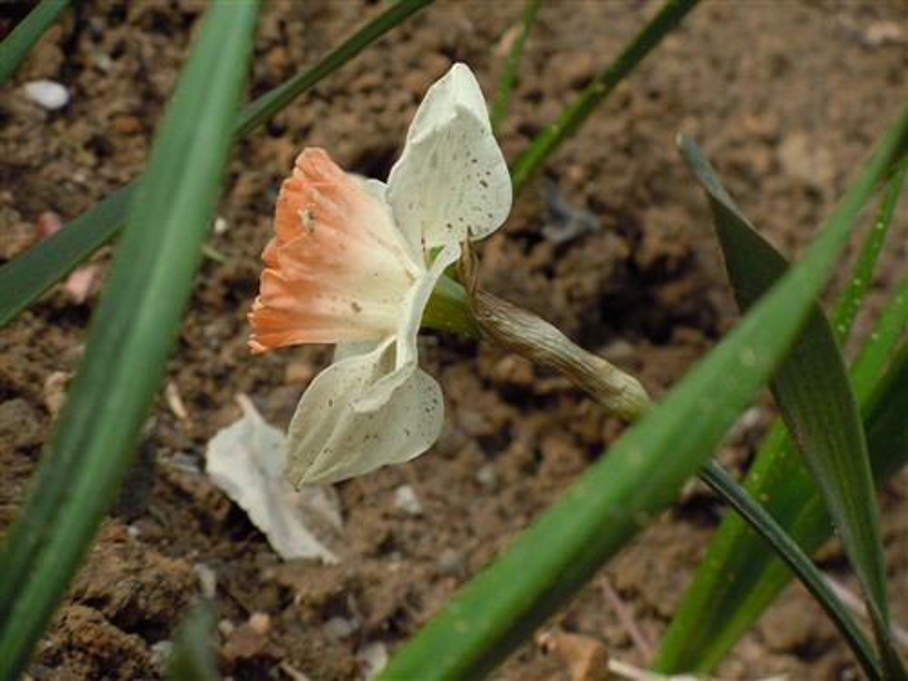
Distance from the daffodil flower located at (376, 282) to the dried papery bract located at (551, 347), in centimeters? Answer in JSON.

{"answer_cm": 3.1}

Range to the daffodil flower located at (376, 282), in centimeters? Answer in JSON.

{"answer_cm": 31.4}

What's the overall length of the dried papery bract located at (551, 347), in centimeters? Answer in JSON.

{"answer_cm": 3.7}

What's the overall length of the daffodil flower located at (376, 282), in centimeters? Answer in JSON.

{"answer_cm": 7.4}

